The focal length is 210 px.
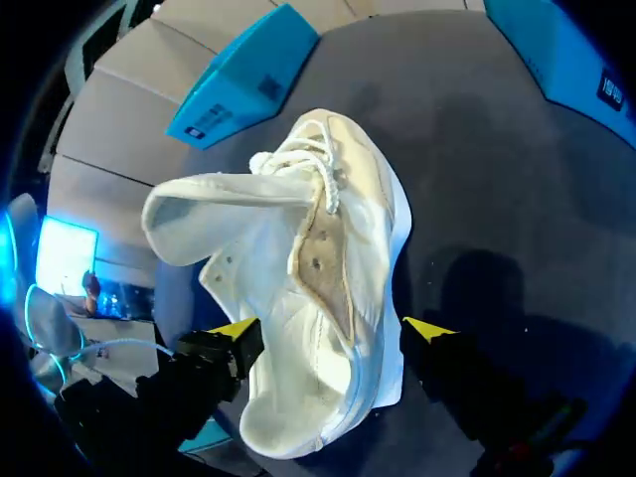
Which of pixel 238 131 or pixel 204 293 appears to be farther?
pixel 238 131

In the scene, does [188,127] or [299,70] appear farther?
[188,127]

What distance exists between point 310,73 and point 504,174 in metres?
0.363

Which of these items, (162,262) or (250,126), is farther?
(162,262)

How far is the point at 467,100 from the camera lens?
149 mm

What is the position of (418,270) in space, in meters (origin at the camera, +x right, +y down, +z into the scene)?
(0.070, 0.021, 0.159)

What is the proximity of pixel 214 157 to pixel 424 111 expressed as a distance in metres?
0.465

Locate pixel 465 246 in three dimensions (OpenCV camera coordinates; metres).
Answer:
(0.106, 0.002, 0.142)

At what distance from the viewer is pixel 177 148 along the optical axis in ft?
3.972

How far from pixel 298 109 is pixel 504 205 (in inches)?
12.09

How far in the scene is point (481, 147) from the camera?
0.462 feet

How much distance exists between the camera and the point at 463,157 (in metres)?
0.150

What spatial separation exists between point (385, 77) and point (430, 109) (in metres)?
0.095

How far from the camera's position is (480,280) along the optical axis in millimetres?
131

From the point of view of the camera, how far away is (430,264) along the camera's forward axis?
155 millimetres

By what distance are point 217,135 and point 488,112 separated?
524mm

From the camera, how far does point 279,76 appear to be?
28.2 cm

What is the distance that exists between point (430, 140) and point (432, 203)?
0.066 meters

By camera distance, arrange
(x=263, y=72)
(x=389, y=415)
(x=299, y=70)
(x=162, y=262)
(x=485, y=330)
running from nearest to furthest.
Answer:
1. (x=485, y=330)
2. (x=389, y=415)
3. (x=263, y=72)
4. (x=299, y=70)
5. (x=162, y=262)

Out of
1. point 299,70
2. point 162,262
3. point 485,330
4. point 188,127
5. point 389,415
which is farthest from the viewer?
point 162,262

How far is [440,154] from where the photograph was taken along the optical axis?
162 millimetres

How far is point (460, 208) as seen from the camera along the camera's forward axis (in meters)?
0.148

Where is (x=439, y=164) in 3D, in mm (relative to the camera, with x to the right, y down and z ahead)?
(97, -72, 161)
